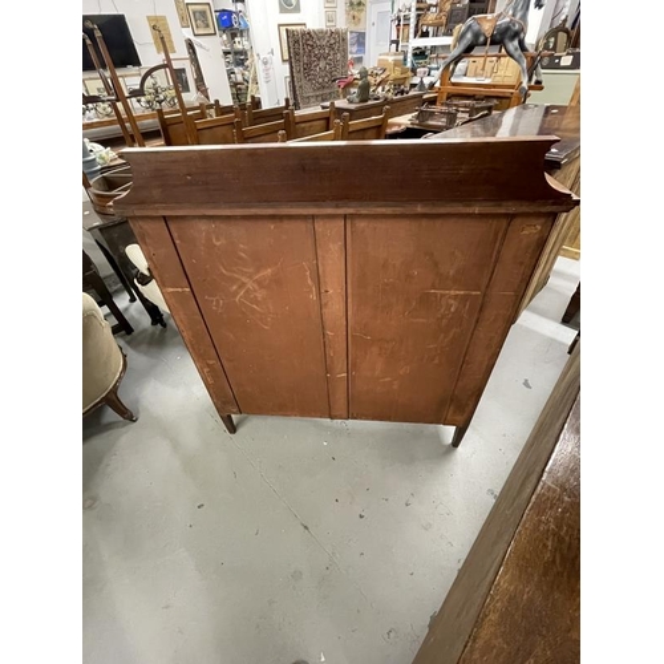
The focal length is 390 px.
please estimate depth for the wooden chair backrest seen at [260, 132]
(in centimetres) 303.0 cm.
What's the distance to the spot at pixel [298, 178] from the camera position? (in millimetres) 1245 mm.
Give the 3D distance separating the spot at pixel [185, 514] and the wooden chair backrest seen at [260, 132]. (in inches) 107.3 in.
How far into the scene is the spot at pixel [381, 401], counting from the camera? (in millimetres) 1957 mm.
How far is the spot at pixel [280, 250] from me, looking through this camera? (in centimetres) 141.3 cm.
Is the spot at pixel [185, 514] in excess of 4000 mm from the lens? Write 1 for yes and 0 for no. 0
